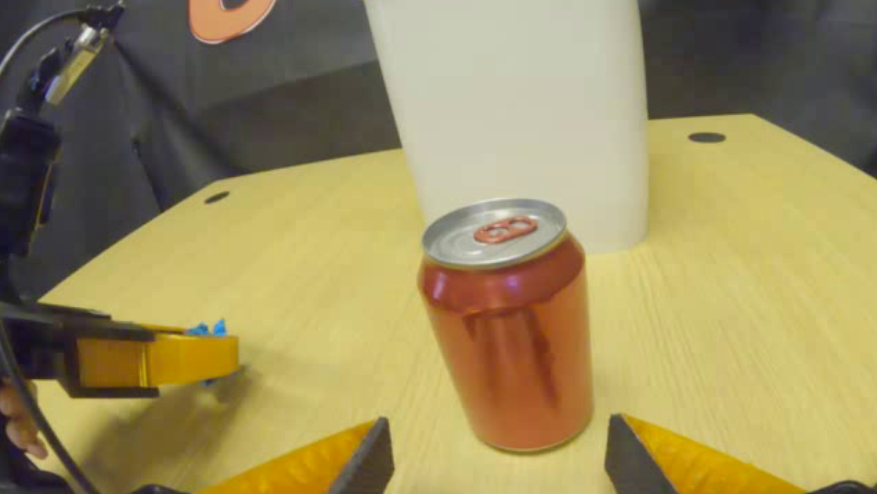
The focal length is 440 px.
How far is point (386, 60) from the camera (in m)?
0.284
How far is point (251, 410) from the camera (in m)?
0.225
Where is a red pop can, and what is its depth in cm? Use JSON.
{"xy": [504, 263], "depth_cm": 14.7}
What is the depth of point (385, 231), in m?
0.438
